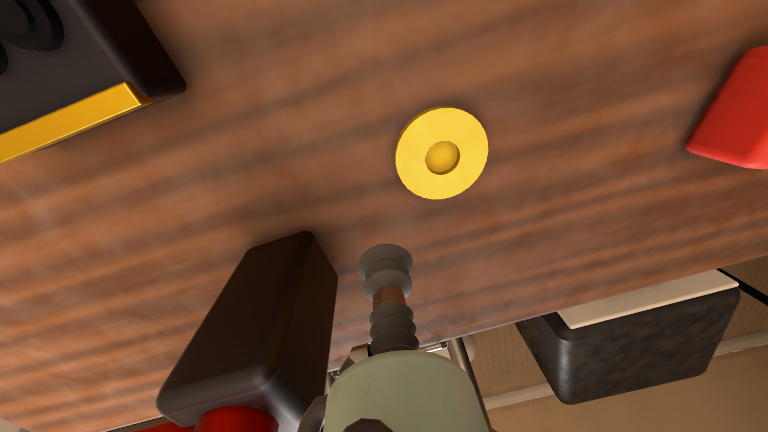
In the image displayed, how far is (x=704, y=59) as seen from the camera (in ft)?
0.85

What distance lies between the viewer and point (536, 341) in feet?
3.31

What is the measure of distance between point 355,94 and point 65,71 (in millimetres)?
202

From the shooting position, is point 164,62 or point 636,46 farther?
point 636,46

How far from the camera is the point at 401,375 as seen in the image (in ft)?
0.20

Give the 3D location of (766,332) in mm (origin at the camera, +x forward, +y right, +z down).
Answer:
(1841, 2599, 792)

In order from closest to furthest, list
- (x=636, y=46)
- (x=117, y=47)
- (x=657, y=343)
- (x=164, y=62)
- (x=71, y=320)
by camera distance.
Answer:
(x=117, y=47) < (x=164, y=62) < (x=636, y=46) < (x=71, y=320) < (x=657, y=343)

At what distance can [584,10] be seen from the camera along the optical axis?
23.4 centimetres

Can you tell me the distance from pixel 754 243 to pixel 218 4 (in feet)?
2.32

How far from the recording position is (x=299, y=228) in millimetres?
324

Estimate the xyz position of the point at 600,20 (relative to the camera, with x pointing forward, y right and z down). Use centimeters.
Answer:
(23.9, 19.1, -17.2)

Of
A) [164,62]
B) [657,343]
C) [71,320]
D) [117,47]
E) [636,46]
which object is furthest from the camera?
[657,343]

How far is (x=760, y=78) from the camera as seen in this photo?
239 mm

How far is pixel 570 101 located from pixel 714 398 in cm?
263.7

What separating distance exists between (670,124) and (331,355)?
1.757ft

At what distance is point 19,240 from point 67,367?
0.25 m

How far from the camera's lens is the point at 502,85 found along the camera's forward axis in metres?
0.26

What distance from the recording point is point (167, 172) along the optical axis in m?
0.28

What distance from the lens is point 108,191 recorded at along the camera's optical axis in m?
0.29

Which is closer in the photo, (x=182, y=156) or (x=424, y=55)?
(x=424, y=55)

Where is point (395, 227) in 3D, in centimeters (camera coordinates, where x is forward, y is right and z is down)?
(33.2, 1.4, 1.4)

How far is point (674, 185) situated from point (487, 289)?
0.838 ft

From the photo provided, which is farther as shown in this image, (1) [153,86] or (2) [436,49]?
(2) [436,49]
